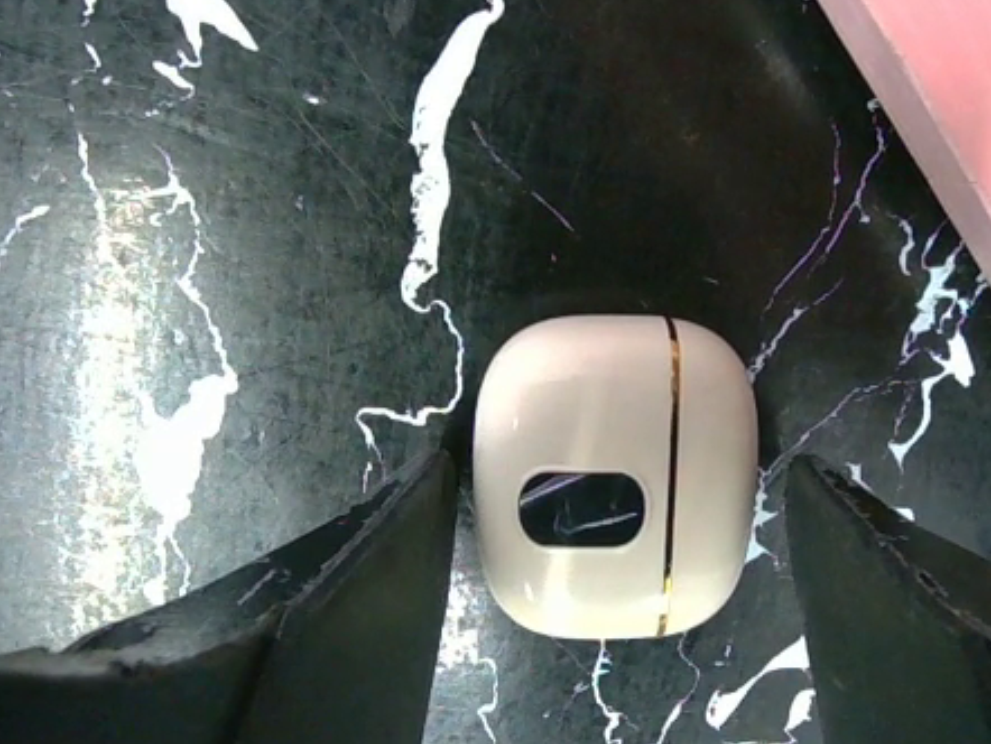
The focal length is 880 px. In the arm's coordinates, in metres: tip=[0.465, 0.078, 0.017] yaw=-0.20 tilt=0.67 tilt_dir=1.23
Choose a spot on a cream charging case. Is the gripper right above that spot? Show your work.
Cream charging case: pixel (615, 422)
Going straight down, the gripper lands at: (617, 468)
Offset right in the image ≈ -0.003 m
Offset up in the image ≈ 0.014 m
Image right, in the arm's axes = (cos(yaw), sin(yaw)) = (cos(-0.20), sin(-0.20)) = (0.980, -0.199)
Image up, in the arm's axes = (-sin(yaw), cos(yaw)) = (0.199, 0.980)
Move = offset right * image right + offset up * image up = -0.003 * (0.980, -0.199) + 0.014 * (0.199, 0.980) = (0.000, 0.014) m
Goal = tip + move = (0.465, 0.078) + (0.000, 0.014) = (0.465, 0.092) m
Distance to move = sqrt(0.000^2 + 0.014^2) = 0.014 m
Lined up (within 0.02 m)? 0.014 < 0.02, so yes
